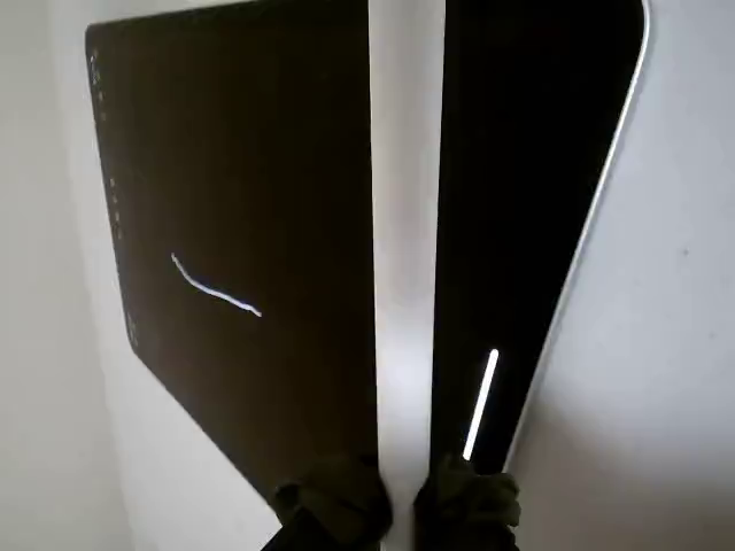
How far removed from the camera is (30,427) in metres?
0.440

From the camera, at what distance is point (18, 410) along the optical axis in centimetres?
42.9

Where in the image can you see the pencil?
(408, 230)

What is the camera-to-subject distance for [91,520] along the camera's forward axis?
0.506 m

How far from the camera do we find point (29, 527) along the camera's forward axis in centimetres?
46.6

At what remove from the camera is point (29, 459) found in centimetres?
44.9

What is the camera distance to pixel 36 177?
0.363 metres
